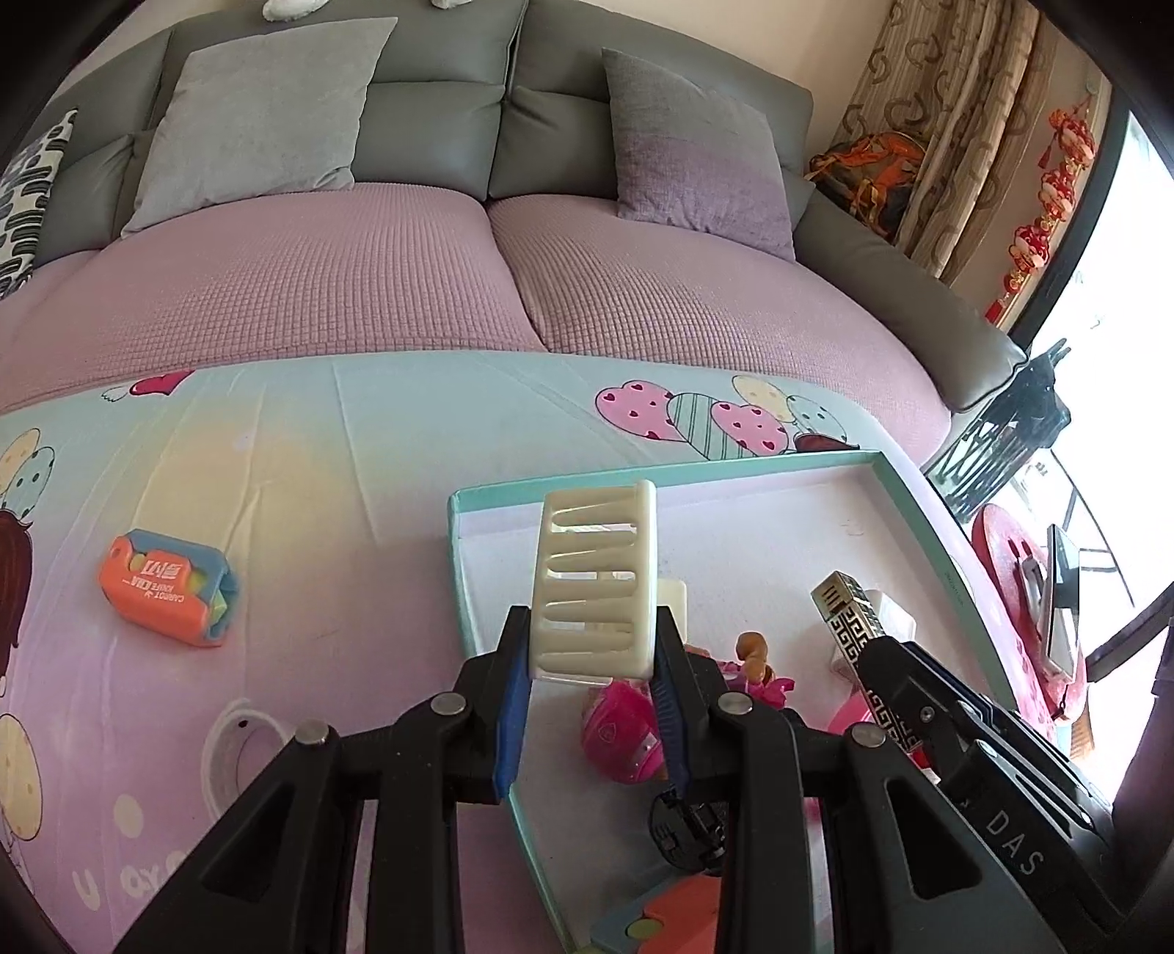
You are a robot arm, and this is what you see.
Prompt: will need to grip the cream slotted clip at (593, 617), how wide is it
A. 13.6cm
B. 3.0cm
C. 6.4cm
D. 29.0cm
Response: B.

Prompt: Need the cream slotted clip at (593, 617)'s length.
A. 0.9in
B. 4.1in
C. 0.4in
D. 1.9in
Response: D.

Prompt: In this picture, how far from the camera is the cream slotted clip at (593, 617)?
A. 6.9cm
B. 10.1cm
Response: B.

